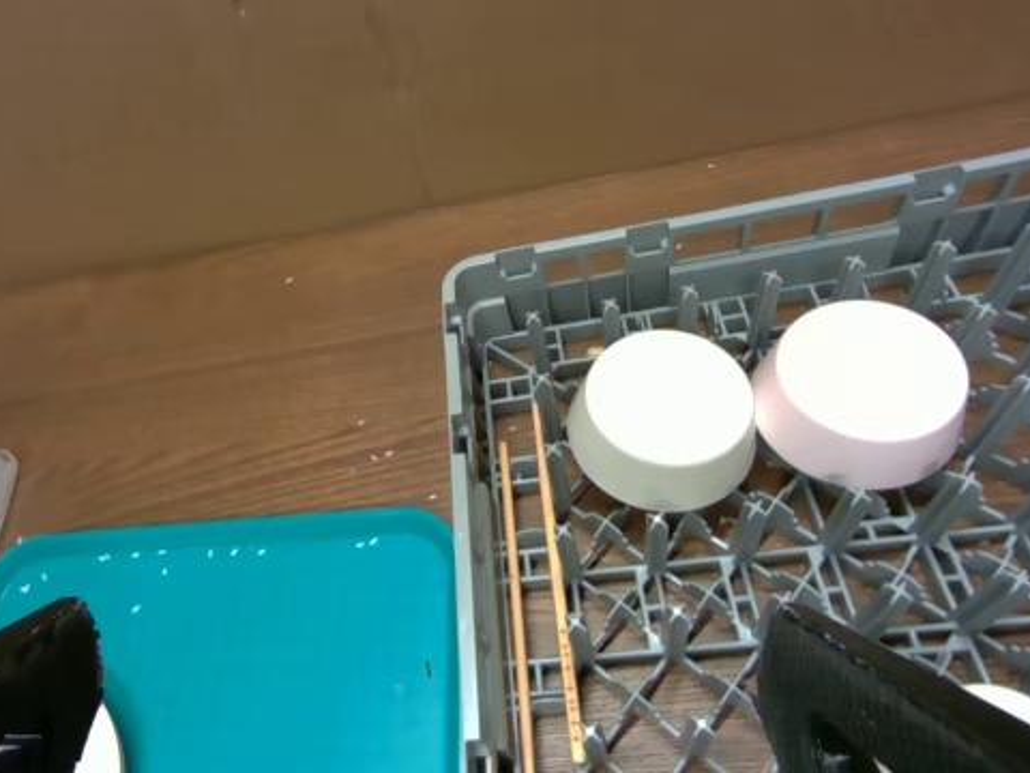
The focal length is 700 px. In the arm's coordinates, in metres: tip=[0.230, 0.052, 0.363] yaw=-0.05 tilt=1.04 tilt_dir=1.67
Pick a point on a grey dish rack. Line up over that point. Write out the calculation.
Grey dish rack: at (964, 561)
Spot straight below the gripper: below the image
Error right in the image ≈ 0.230 m
Error up in the image ≈ 0.116 m
Image right, in the arm's axes = (cos(yaw), sin(yaw)) = (cos(-0.05), sin(-0.05)) = (0.999, -0.050)
Image up, in the arm's axes = (-sin(yaw), cos(yaw)) = (0.050, 0.999)
Move = error right × image right + error up × image up = 0.230 × (0.999, -0.050) + 0.116 × (0.050, 0.999) = (0.236, 0.104) m
Goal = tip + move = (0.230, 0.052) + (0.236, 0.104) = (0.466, 0.156) m
Length of the move = √(0.236² + 0.104²) = 0.258 m
Lined up before the move (within 0.02 m)? 0.258 ≥ 0.02, so no
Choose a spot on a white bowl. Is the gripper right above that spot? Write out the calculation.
White bowl: at (659, 419)
Spot straight below the gripper: below the image
Error right in the image ≈ 0.070 m
Error up in the image ≈ 0.189 m
Image right, in the arm's axes = (cos(yaw), sin(yaw)) = (cos(-0.05), sin(-0.05)) = (0.999, -0.050)
Image up, in the arm's axes = (-sin(yaw), cos(yaw)) = (0.050, 0.999)
Move = error right × image right + error up × image up = 0.070 × (0.999, -0.050) + 0.189 × (0.050, 0.999) = (0.079, 0.185) m
Goal = tip + move = (0.230, 0.052) + (0.079, 0.185) = (0.309, 0.237) m
Length of the move = √(0.079² + 0.185²) = 0.201 m
Lined up (within 0.02 m)? 0.201 ≥ 0.02, so no
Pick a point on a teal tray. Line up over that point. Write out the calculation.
Teal tray: at (277, 619)
Spot straight below the gripper: below the image
Error right in the image ≈ -0.207 m
Error up in the image ≈ 0.115 m
Image right, in the arm's axes = (cos(yaw), sin(yaw)) = (cos(-0.05), sin(-0.05)) = (0.999, -0.050)
Image up, in the arm's axes = (-sin(yaw), cos(yaw)) = (0.050, 0.999)
Move = error right × image right + error up × image up = -0.207 × (0.999, -0.050) + 0.115 × (0.050, 0.999) = (-0.201, 0.125) m
Goal = tip + move = (0.230, 0.052) + (-0.201, 0.125) = (0.029, 0.177) m
Length of the move = √((-0.201)² + 0.125²) = 0.237 m
Lined up before the move (within 0.02 m)? 0.237 ≥ 0.02, so no
